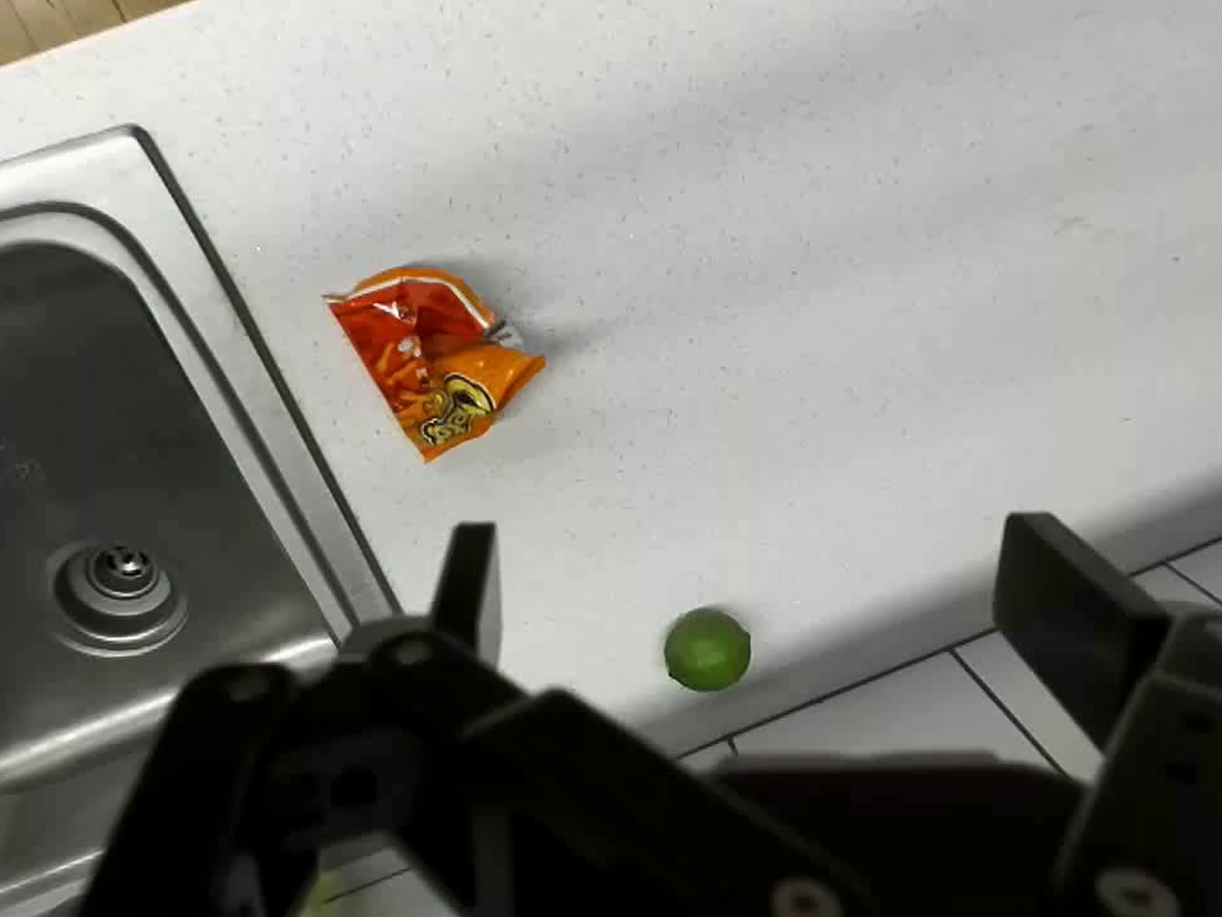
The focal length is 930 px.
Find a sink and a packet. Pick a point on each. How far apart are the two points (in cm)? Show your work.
Sink: at (233, 383), depth ≈ 55.1 cm
Packet: at (428, 363), depth ≈ 53.0 cm
Offset in the image plane ≈ 11.9 cm
Depth offset = 55.1 - 53.0 = 2.1 cm
Total distance = sqrt(offset in the image plane^2 + depth offset^2) = sqrt(11.9^2 + 2.1^2) = 12.1 cm
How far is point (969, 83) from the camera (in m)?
0.571
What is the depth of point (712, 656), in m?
0.698
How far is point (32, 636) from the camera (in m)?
0.744
